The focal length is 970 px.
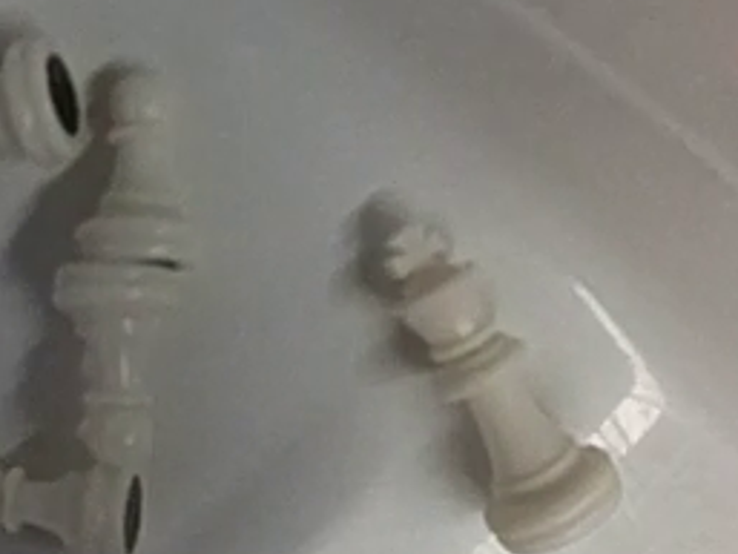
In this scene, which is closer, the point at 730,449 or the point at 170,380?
the point at 170,380

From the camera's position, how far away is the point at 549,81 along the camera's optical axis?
11.8 centimetres

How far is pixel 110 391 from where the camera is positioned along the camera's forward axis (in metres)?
0.120

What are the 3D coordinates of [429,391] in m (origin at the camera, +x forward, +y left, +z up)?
(0.133, -0.008, -0.016)

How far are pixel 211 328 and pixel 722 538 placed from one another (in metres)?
0.088

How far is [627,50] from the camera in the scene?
101mm

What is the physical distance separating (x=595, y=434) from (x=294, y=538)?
4.6cm

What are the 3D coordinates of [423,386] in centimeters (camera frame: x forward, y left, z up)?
(13.2, -0.7, -1.5)

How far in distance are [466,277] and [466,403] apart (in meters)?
0.018

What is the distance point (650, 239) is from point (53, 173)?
3.21 inches

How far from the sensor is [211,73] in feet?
0.396

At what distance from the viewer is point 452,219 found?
13.0 cm

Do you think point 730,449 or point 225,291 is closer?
point 225,291

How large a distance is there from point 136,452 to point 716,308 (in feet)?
0.276

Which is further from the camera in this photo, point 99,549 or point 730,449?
point 730,449

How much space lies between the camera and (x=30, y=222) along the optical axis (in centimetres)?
11.9

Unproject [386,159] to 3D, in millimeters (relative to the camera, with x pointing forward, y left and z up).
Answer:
(127, -2, 16)

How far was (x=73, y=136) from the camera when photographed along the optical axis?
0.374 ft

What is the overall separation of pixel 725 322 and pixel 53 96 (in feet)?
0.324

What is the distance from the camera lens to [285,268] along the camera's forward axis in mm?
126

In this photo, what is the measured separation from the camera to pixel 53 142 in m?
0.112
